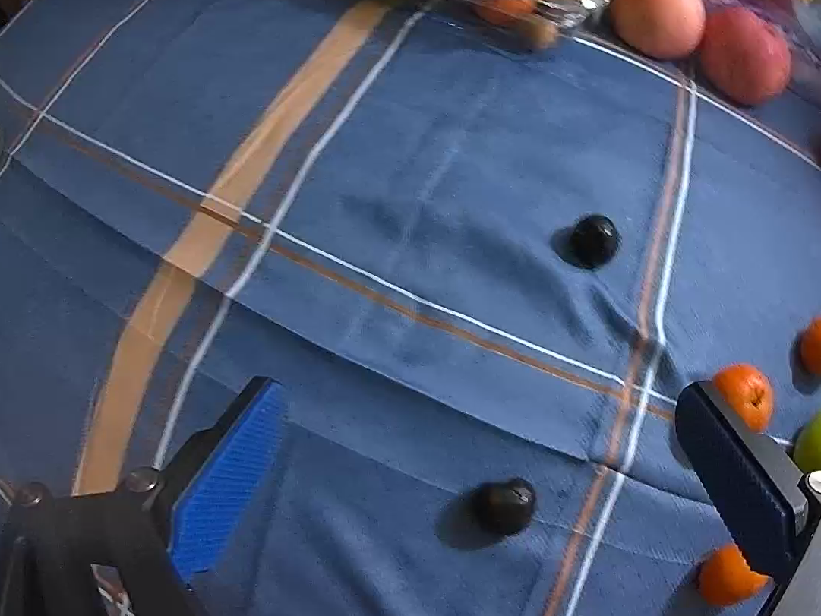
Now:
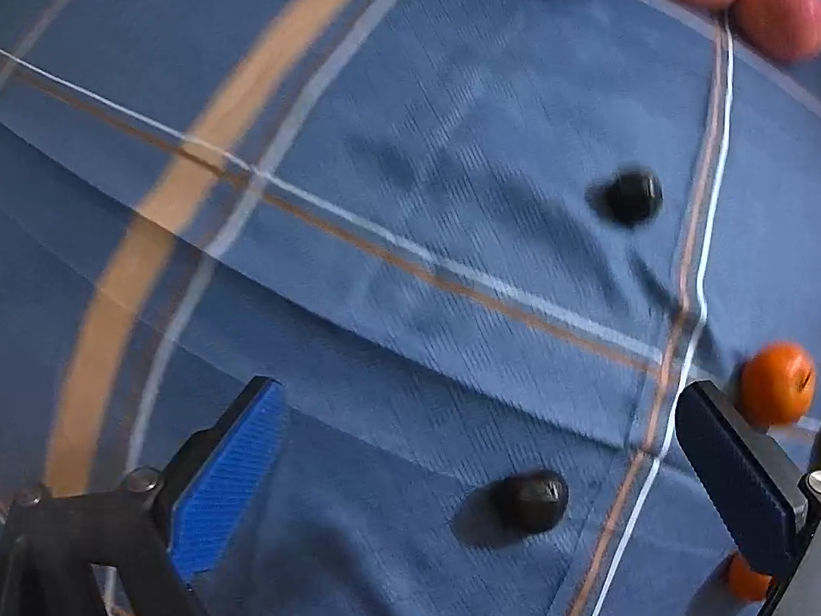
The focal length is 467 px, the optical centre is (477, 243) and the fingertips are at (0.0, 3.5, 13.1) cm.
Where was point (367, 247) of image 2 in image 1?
[361, 290]
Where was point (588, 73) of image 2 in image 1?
[557, 129]
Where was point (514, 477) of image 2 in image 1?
[489, 485]
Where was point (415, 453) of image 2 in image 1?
[402, 463]
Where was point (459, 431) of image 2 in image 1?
[440, 444]
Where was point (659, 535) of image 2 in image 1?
[627, 541]
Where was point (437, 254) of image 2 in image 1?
[421, 295]
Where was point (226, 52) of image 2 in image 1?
[237, 120]
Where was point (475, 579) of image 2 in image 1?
[456, 577]
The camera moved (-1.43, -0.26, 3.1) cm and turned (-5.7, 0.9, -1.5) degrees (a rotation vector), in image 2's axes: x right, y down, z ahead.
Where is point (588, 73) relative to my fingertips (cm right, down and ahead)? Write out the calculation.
Match in image 1: (557, 129)
Lens distortion: too large to triangulate
Depth by eye ~ 22.8 cm
Right of the camera ~ 5.8 cm
Down from the camera ~ -8.9 cm
From the fingertips = (right, down, depth) - fingertips = (5.8, -8.9, 22.8) - (0.0, 3.5, 13.1) = (5.8, -12.4, 9.7) cm
Between the fingers? no
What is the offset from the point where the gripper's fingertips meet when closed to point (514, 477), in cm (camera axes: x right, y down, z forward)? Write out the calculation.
Match in image 1: (489, 485)
Lens distortion: noticeable, but triangulation still works here
Corrected for the turn = (489, 485) rotated by (5.7, -0.9, 1.5) degrees = (476, 429)
Shift in y = 429 - 477 = -48 px
Pixels from centre = 429 - 243 = 186 px
Depth = (focal length * move down - pixels from centre * move ahead) / shift = (467 * (-0.26) - 186 * 3.1) / (-48) = (-121.42 - 576.6) / (-48) = -698.02 / (-48) = 14.5 cm
Right of the camera ~ 1.3 cm
Down from the camera ~ 8.0 cm
From the fingertips = (right, down, depth) - fingertips = (1.3, 8.0, 14.5) - (0.0, 3.5, 13.1) = (1.3, 4.5, 1.4) cm
Between the fingers? no
